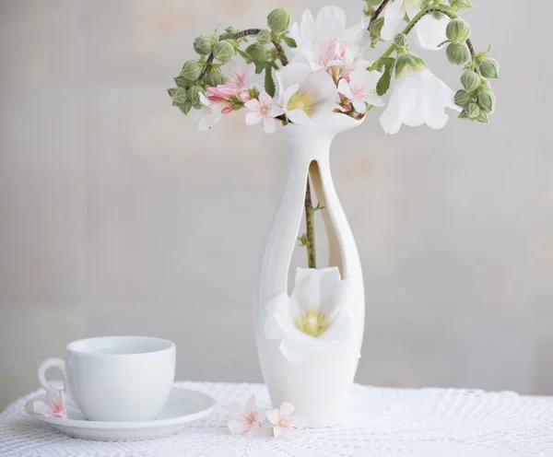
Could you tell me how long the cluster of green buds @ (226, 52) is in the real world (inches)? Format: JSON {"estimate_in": 4.5}
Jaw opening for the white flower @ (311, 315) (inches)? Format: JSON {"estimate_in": 3.1}
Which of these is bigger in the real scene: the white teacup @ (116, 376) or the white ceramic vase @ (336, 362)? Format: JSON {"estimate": "white ceramic vase"}
